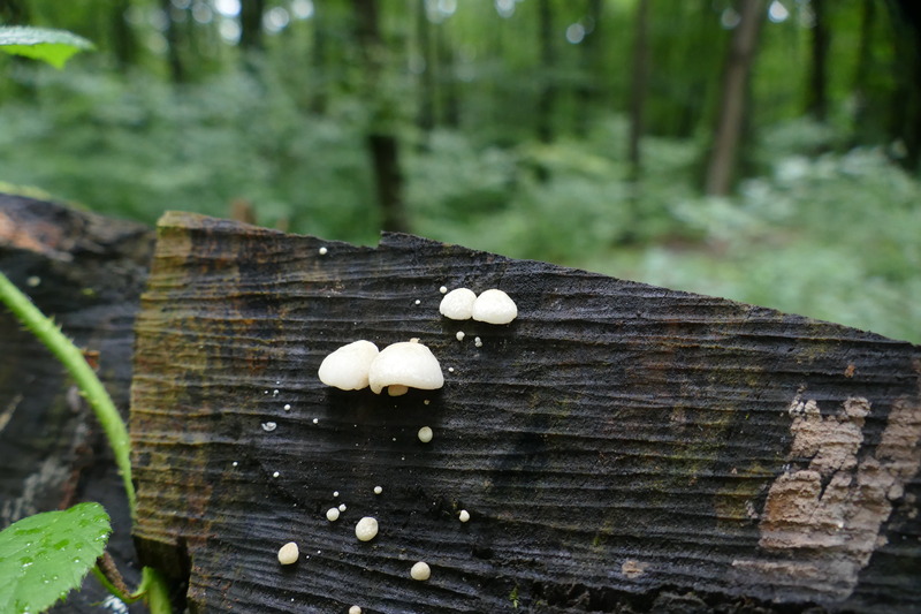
depth from camera for the mushroom cap near (405, 368)
Give it in centimeters.
Roughly 12.8 cm.
depth from camera for the mushroom cluster near (382, 368)
Give it in centimeters.
Roughly 12.8 cm.
What's the span of the mushroom cap near (405, 368) along its longest direction, in centimeters?
Roughly 1.5 cm.
What is the true length of the mushroom cluster near (382, 368), not its size in pixels, in centimeters?
Roughly 2.6 cm.
